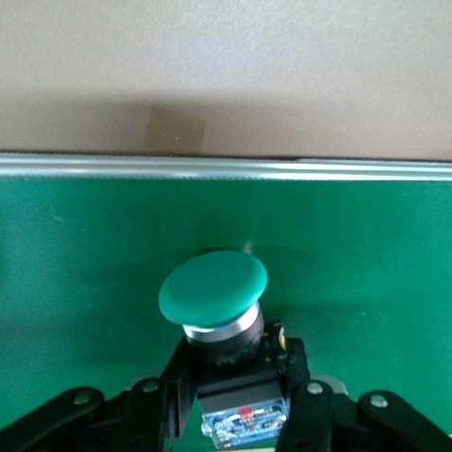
Prompt: Let's figure out how wide the green-capped button is. Answer in meters.
Response: Best guess: 0.039m.

